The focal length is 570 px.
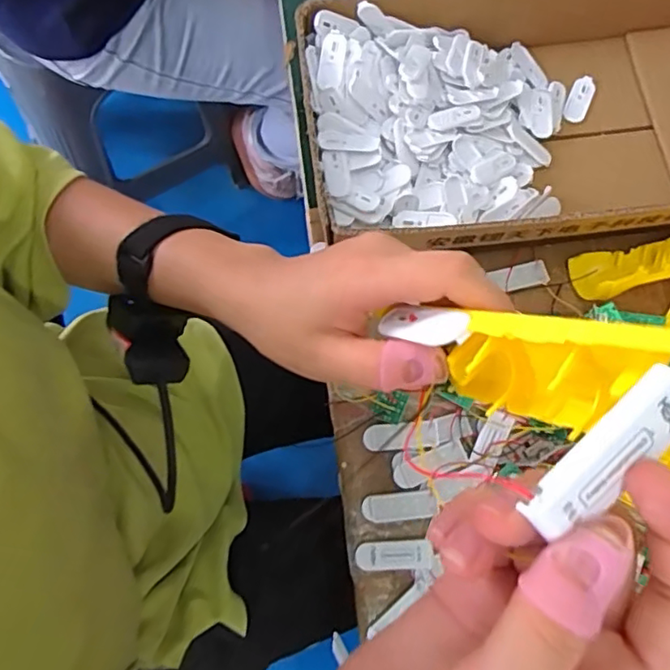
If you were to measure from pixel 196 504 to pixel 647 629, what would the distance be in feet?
1.56

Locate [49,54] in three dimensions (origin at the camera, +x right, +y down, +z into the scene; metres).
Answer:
(-0.367, -0.359, 0.732)

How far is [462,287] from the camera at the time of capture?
0.701 ft

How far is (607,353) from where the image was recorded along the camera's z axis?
0.573 feet

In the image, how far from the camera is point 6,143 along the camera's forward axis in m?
0.36

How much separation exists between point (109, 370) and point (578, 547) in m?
0.51

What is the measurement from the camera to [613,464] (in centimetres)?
13.9

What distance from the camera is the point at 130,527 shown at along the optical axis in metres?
0.46

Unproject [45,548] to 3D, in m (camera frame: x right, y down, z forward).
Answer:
(-0.148, 0.109, 0.292)

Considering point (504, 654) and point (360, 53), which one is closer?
point (504, 654)

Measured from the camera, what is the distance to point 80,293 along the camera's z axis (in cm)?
57.6

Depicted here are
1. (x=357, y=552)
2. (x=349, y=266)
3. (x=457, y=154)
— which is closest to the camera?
(x=349, y=266)

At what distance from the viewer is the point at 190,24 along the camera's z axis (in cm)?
72.7

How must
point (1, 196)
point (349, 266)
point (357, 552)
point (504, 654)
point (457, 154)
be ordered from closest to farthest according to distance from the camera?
point (504, 654), point (349, 266), point (1, 196), point (357, 552), point (457, 154)

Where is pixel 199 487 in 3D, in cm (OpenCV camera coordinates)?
(-13.5, 15.2, 56.7)

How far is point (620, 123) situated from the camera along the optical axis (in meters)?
0.53

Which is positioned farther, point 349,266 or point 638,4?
point 638,4

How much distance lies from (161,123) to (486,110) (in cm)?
110.3

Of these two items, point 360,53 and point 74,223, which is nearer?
point 74,223

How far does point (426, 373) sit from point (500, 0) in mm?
414

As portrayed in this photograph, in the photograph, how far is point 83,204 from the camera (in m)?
0.36

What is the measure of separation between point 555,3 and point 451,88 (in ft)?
0.40

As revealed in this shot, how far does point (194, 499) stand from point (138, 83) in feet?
1.83
